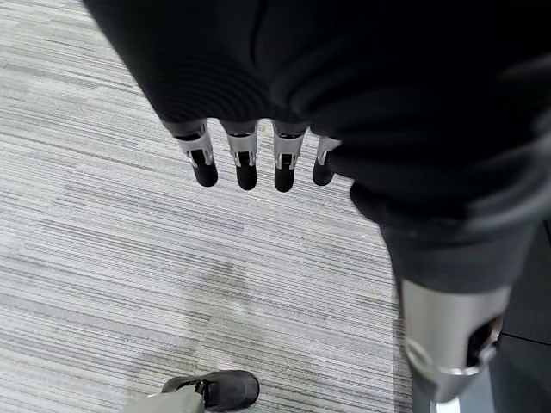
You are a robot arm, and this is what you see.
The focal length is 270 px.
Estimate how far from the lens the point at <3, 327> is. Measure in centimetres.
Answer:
51.5 centimetres
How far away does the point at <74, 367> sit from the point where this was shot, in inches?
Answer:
19.9 inches
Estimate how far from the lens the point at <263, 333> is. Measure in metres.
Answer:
0.583 metres
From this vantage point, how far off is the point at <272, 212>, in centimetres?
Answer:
72.0 centimetres
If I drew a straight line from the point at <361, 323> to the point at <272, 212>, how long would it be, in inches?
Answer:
13.7 inches
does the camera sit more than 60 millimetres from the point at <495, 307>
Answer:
yep
